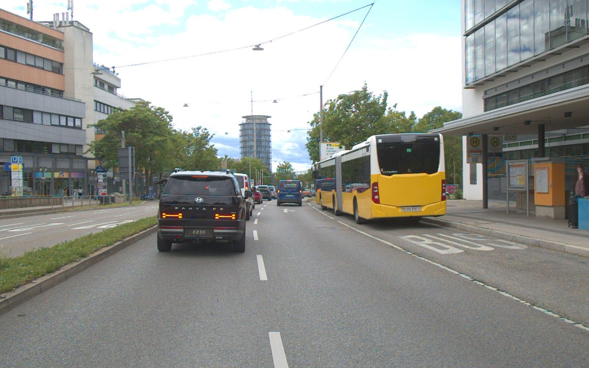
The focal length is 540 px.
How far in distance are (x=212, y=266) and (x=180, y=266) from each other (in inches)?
23.9

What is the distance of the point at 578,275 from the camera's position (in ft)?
28.8

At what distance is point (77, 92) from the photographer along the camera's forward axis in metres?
79.0

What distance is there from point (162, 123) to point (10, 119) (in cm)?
1814

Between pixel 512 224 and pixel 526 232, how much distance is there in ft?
6.71

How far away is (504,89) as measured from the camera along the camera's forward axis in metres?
30.3

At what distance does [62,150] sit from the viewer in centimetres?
7497

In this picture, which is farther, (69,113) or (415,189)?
(69,113)

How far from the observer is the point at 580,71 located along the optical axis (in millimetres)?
23657

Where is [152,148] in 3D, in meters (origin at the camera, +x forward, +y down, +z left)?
(76.14, -4.82, 20.12)

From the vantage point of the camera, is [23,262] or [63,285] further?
[23,262]

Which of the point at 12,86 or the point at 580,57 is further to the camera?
the point at 12,86

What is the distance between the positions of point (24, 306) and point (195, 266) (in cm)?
371

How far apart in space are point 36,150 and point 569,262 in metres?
74.6

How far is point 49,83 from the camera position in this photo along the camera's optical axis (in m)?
75.8

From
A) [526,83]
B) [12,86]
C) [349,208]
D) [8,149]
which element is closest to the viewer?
[349,208]

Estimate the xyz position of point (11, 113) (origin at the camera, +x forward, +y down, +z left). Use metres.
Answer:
(66.24, -8.32, 35.00)

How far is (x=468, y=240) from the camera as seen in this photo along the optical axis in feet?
45.6

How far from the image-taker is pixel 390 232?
16.9 metres

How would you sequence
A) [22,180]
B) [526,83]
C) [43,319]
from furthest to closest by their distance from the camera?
[22,180], [526,83], [43,319]

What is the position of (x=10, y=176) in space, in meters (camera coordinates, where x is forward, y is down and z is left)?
(62.87, -0.84, 33.32)

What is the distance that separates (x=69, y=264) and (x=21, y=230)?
12243 mm

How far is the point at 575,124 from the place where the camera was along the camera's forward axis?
2134cm
